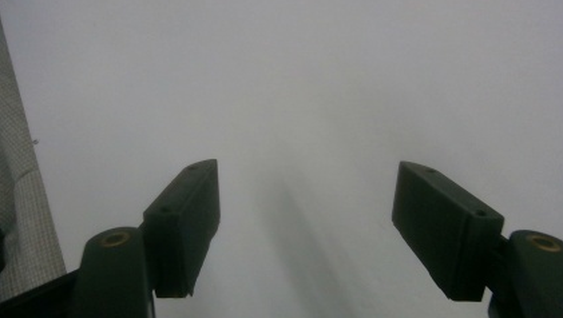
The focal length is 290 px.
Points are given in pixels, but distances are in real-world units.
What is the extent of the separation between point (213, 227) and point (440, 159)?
151mm

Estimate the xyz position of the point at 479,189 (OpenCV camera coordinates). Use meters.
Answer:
(0.120, 0.018, 0.175)

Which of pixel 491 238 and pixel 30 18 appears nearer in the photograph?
pixel 491 238

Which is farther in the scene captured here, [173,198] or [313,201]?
[313,201]

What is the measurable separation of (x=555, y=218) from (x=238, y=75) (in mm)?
212

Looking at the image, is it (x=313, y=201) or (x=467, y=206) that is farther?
(x=313, y=201)

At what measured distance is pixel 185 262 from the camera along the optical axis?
0.07 metres

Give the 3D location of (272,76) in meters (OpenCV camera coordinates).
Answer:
(-0.006, -0.055, 0.195)

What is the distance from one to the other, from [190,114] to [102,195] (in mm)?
69

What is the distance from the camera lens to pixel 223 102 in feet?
0.61

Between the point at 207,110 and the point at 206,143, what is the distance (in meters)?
0.02

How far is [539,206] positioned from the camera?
0.17 m

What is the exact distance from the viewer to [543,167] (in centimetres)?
18.2

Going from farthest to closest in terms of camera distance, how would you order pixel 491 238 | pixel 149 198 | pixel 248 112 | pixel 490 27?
pixel 490 27 → pixel 248 112 → pixel 149 198 → pixel 491 238

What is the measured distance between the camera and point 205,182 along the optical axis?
0.09m

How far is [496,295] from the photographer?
0.213 ft

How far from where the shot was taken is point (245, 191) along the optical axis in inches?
6.61

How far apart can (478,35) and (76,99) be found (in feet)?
0.94

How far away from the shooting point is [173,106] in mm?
185

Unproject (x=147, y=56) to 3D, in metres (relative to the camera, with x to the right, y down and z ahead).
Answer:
(-0.091, -0.070, 0.197)

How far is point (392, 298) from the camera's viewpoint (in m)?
0.15

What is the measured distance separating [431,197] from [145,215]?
0.07 meters

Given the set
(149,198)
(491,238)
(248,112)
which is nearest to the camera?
(491,238)
